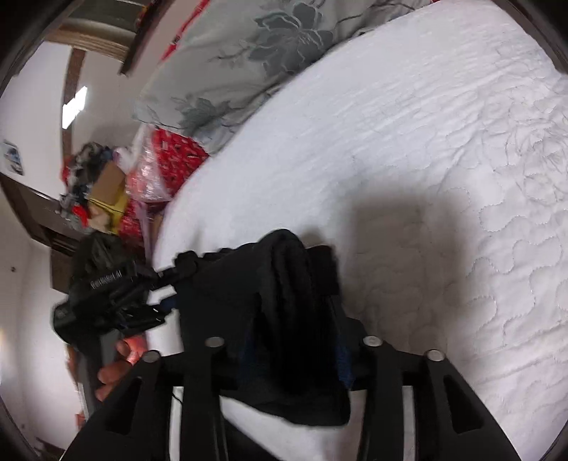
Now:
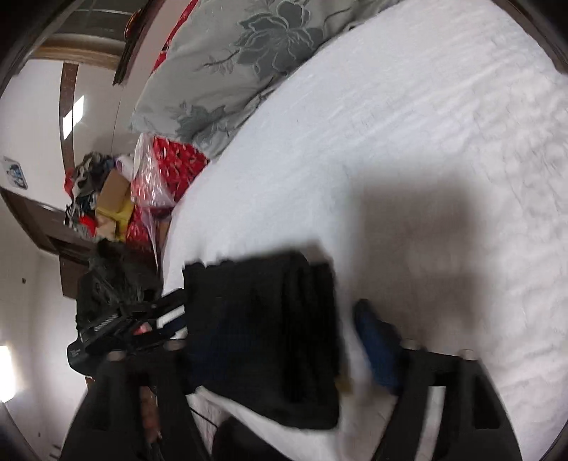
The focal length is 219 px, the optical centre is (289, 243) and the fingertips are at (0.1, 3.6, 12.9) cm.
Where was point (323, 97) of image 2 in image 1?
[332, 95]
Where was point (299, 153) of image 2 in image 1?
[305, 145]
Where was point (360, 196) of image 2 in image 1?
[366, 186]
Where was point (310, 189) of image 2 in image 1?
[314, 179]
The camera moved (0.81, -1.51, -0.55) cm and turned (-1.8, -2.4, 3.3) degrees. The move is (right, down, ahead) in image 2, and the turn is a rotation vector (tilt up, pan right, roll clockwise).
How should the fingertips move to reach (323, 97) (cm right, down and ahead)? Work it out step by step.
Same point in image 1: (332, 95)
Lens distortion: too large to triangulate
Estimated depth: about 20.5 cm
Right of the camera: about 3.9 cm
Down from the camera: about -16.5 cm
Offset = (right, down, depth) - fingertips = (3.9, -16.5, 20.5) - (0.1, 3.6, 12.9) = (3.8, -20.1, 7.6) cm
Between the fingers? no
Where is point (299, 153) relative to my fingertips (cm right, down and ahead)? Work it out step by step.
Same point in image 1: (305, 145)
Lens distortion: too large to triangulate
Estimated depth: about 21.0 cm
Right of the camera: about 1.0 cm
Down from the camera: about -9.2 cm
Offset = (right, down, depth) - fingertips = (1.0, -9.2, 21.0) - (0.1, 3.6, 12.9) = (0.9, -12.8, 8.1) cm
Between the fingers? no
